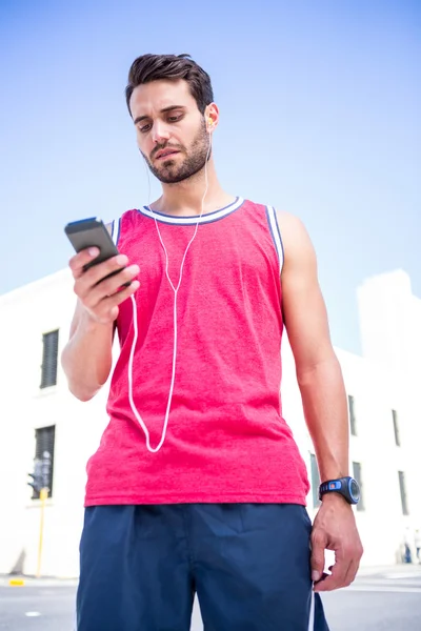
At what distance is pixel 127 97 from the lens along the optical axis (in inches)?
84.7

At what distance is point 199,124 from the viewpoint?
2023 mm

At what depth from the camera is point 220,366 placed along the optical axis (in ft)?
5.42

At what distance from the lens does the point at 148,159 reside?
202cm

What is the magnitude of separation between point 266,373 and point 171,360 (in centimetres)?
25

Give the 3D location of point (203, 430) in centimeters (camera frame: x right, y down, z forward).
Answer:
(-2, 27, 157)

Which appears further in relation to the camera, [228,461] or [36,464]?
[36,464]

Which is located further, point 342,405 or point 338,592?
point 338,592

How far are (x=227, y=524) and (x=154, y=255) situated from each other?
758 mm

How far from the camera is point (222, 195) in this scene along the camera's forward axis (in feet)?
6.82

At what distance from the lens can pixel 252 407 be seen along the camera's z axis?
5.34 ft

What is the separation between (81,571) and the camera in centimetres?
154

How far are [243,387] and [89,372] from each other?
1.43 ft

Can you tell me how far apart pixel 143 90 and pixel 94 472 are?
114 centimetres

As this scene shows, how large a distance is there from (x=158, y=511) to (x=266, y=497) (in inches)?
9.9

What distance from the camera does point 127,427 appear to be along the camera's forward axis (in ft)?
5.34

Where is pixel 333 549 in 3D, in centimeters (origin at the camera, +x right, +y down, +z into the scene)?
(30, 57, 162)

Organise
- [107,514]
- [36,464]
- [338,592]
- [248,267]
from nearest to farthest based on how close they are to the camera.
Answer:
[107,514], [248,267], [338,592], [36,464]

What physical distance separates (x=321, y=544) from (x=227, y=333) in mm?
556

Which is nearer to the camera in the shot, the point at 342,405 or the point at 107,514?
the point at 107,514

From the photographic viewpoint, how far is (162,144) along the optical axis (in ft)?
6.44

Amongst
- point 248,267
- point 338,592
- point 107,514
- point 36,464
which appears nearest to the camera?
point 107,514

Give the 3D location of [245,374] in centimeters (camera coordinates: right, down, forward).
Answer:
(9, 15, 168)
